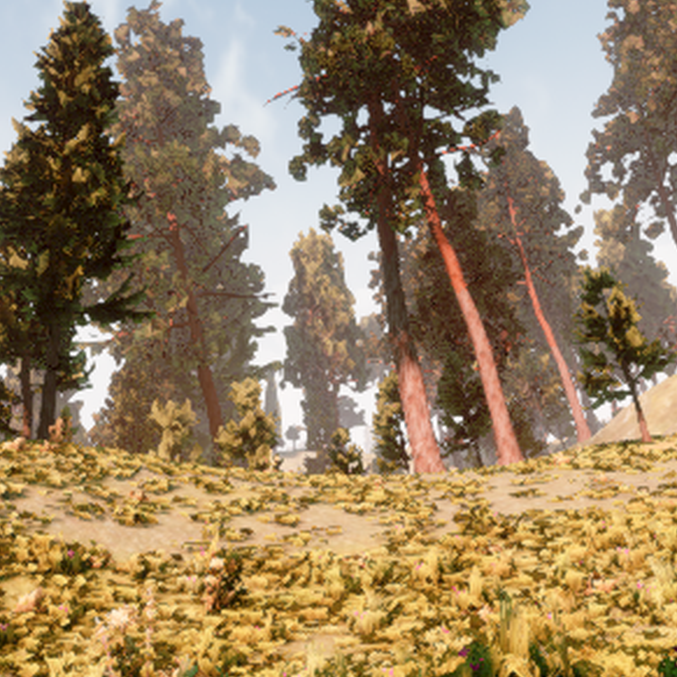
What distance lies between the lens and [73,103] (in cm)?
2428

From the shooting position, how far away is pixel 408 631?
951 centimetres

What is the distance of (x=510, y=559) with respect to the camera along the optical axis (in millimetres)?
12251

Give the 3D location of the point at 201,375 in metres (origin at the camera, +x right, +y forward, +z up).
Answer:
(-11.70, 65.70, -2.67)

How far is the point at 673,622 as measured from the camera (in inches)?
262

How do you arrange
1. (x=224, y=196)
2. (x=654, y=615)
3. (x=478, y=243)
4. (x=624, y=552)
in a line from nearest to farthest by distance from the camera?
(x=654, y=615)
(x=624, y=552)
(x=478, y=243)
(x=224, y=196)

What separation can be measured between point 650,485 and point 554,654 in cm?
1257

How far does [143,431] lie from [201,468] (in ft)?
156

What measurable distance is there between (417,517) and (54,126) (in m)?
19.8

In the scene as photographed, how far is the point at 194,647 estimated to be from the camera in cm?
949

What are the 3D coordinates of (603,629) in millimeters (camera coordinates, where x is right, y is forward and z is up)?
(2444, 7256, -2581)

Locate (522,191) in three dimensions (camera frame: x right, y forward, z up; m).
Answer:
(19.07, 74.85, 15.47)

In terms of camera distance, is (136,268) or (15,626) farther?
(136,268)

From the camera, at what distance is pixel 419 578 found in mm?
11467

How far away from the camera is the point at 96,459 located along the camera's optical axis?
1665cm

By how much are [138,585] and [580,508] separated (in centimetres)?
814

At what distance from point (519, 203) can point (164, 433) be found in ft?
146

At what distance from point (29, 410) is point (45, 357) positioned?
7.89 metres

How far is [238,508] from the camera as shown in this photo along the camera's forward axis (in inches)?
608

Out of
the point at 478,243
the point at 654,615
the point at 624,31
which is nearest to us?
the point at 654,615

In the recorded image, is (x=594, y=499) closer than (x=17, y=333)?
Yes

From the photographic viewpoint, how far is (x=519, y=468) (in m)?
19.6
